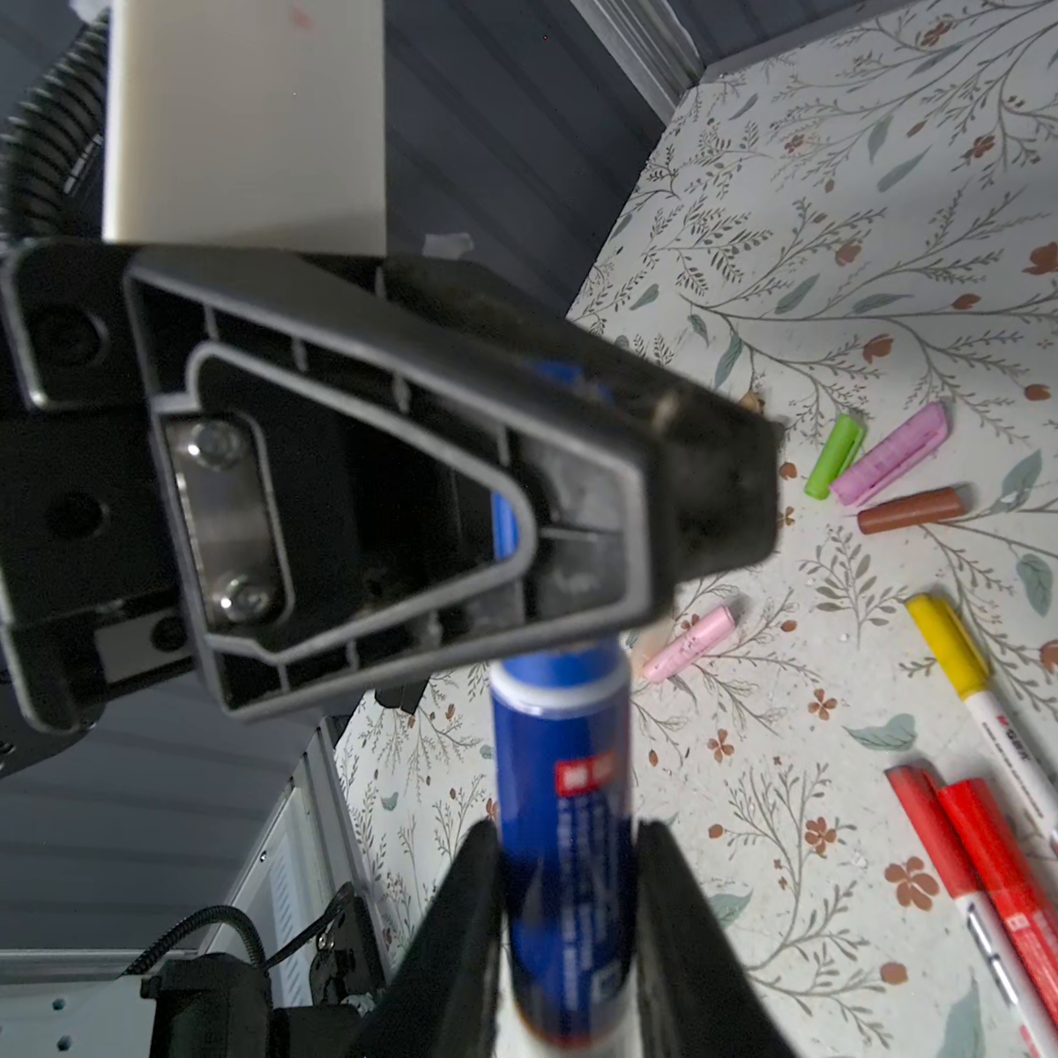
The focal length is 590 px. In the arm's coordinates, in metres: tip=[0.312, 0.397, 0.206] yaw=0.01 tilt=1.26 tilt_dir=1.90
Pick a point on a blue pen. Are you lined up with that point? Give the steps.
Blue pen: pixel (560, 805)
Spot straight below the gripper: (954, 933)
Gap right in the picture ≈ 0.019 m, ignoring height (the point only appears left of the landing spot because of the viewpoint)
Gap up in the picture ≈ 0.001 m
Picture right, in the arm's axes = (cos(yaw), sin(yaw)) = (cos(0.01), sin(0.01)) = (1.000, 0.010)
Picture up, in the arm's axes = (-sin(yaw), cos(yaw)) = (-0.010, 1.000)
Move = gap right · picture right + gap up · picture up = 0.019 · (1.000, 0.010) + 0.001 · (-0.010, 1.000) = (0.019, 0.001) m
New position = tip + move = (0.312, 0.397) + (0.019, 0.001) = (0.331, 0.398) m
Distance to move = √(0.019² + 0.001²) = 0.019 m
Lined up (within 0.02 m)? 0.019 < 0.02, so yes
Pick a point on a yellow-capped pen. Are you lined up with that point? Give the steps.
Yellow-capped pen: pixel (946, 642)
Spot straight below the gripper: (954, 933)
Gap right in the picture ≈ 0.034 m
Gap up in the picture ≈ 0.087 m
Picture right, in the arm's axes = (cos(yaw), sin(yaw)) = (cos(0.01), sin(0.01)) = (1.000, 0.010)
Picture up, in the arm's axes = (-sin(yaw), cos(yaw)) = (-0.010, 1.000)
Move = gap right · picture right + gap up · picture up = 0.034 · (1.000, 0.010) + 0.087 · (-0.010, 1.000) = (0.033, 0.087) m
New position = tip + move = (0.312, 0.397) + (0.033, 0.087) = (0.345, 0.484) m
Distance to move = √(0.033² + 0.087²) = 0.093 m
Lined up (within 0.02 m)? 0.093 ≥ 0.02, so no
